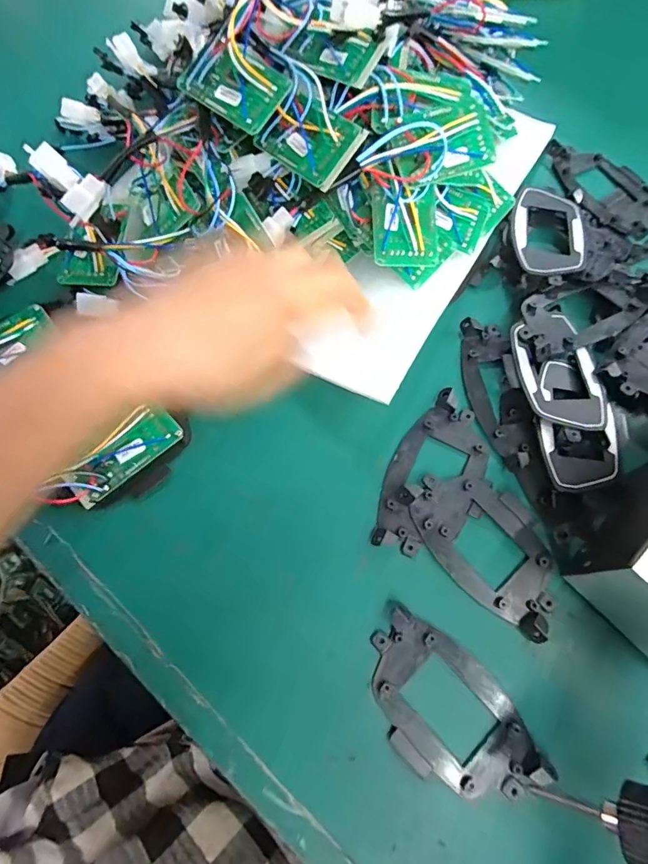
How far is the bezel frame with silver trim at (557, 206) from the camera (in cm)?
40.4
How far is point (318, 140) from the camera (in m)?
0.336
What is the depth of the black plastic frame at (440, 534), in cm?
31.8
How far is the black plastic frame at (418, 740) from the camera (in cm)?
28.2
